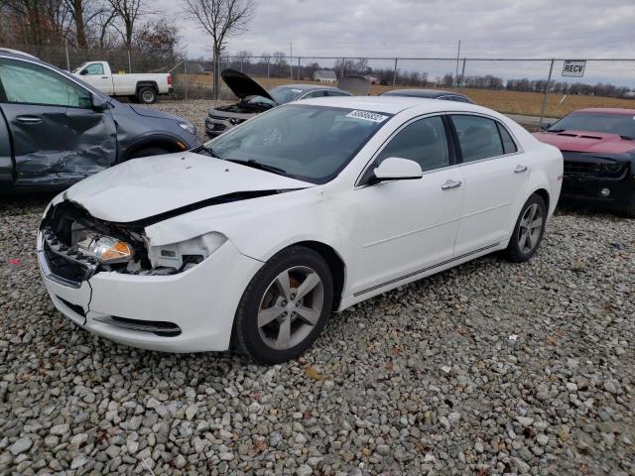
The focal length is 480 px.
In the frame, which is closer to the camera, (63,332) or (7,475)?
(7,475)

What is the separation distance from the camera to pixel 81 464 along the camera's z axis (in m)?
2.18

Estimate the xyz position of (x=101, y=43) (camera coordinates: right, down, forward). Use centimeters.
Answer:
(-1236, -1117, 2752)

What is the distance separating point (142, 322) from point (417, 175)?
75.4 inches

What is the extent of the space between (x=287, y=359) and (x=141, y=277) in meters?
1.05

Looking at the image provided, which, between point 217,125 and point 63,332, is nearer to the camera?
point 63,332

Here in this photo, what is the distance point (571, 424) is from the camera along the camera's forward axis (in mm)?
2686

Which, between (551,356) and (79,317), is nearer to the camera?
(79,317)

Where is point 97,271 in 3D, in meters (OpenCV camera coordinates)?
(-1.18, 0.18, 2.58)

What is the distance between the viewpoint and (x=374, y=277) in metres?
3.38

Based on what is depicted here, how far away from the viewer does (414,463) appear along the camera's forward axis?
93.0 inches

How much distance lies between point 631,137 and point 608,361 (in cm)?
559

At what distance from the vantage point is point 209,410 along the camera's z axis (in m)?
2.59

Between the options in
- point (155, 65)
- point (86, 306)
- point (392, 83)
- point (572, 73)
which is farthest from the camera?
point (155, 65)

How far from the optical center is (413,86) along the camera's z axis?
19562 mm

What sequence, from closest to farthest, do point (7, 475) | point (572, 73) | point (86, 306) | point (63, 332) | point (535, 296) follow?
point (7, 475) → point (86, 306) → point (63, 332) → point (535, 296) → point (572, 73)

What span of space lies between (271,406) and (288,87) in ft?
33.9

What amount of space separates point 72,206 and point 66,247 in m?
0.38

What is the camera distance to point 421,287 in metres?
4.25

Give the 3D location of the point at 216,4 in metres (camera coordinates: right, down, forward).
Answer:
(-5.63, -13.06, 26.86)

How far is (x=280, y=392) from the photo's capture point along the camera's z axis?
109 inches

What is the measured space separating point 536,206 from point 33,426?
15.0 feet

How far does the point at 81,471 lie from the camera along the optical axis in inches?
84.7
